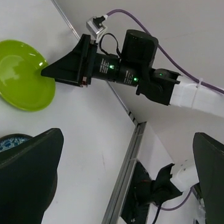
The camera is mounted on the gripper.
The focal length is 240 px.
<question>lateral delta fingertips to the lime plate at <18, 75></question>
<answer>The lateral move that lines the hand up with the lime plate at <18, 75> is 231 mm to the left.</answer>
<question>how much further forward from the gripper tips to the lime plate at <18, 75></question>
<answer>Projected onto the approach axis, the distance from the fingertips to the lime plate at <18, 75> comes to 271 mm.</answer>
